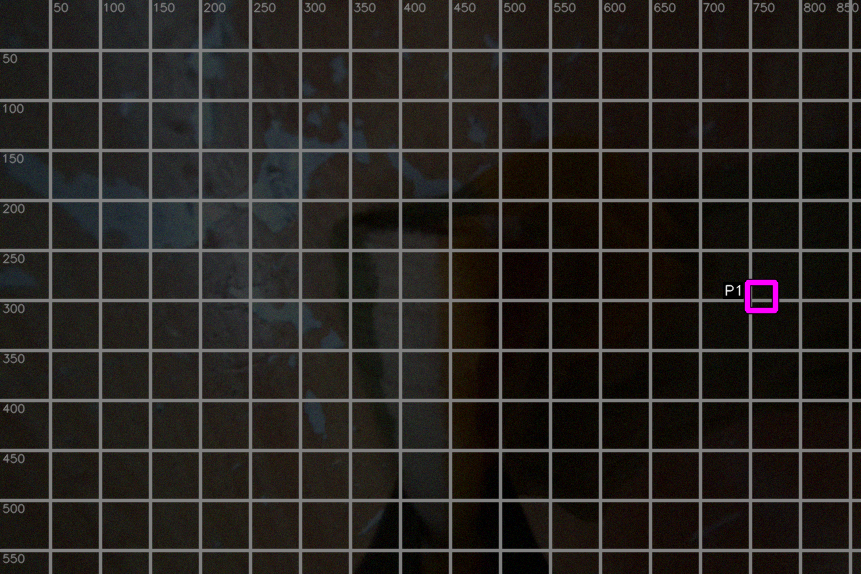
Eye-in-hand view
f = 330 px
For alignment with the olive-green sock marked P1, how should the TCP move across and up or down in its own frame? 101 mm to the right; 30 mm up
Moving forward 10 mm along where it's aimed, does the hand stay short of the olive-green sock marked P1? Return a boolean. true
